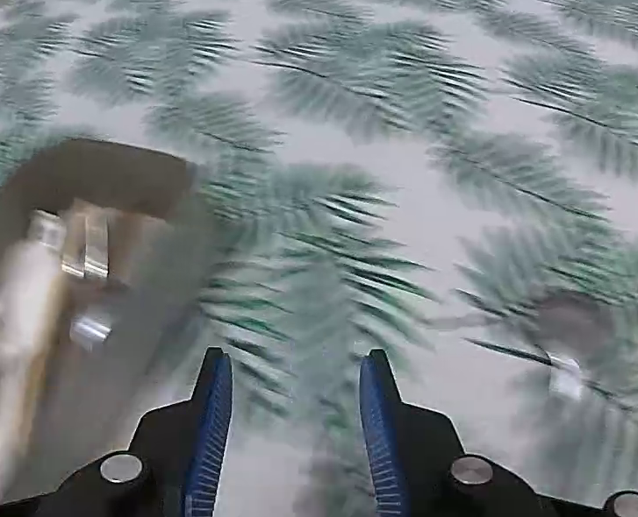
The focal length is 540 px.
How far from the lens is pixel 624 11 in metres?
0.463

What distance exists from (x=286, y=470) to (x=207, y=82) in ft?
1.021

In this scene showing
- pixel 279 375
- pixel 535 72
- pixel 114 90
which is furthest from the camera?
pixel 114 90

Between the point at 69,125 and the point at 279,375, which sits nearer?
the point at 279,375

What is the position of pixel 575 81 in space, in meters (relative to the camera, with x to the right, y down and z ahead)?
(0.204, -0.138, 0.377)

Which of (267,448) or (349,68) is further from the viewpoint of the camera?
(349,68)

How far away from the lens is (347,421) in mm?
222

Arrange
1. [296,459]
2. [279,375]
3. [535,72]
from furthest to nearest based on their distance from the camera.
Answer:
[535,72]
[279,375]
[296,459]

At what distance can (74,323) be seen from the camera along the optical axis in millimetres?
259

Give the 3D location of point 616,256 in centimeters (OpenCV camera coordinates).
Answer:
(16.3, 0.0, 26.5)

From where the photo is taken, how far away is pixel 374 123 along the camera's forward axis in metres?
0.354

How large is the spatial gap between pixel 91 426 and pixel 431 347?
0.153 meters

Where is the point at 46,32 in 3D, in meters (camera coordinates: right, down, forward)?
(-0.316, -0.262, 0.534)

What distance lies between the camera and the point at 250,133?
35.7 centimetres

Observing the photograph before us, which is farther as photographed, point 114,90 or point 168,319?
point 114,90

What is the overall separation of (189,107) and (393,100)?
0.496 feet

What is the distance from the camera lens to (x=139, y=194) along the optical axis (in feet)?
0.963

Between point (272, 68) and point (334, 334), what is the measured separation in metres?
0.251

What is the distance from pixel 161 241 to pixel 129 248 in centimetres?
8.2

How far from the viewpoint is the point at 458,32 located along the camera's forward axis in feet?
1.425

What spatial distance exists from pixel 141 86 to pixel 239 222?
19.6 centimetres

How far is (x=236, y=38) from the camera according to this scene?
45.5 centimetres

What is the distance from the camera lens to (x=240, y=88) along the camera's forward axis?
398mm
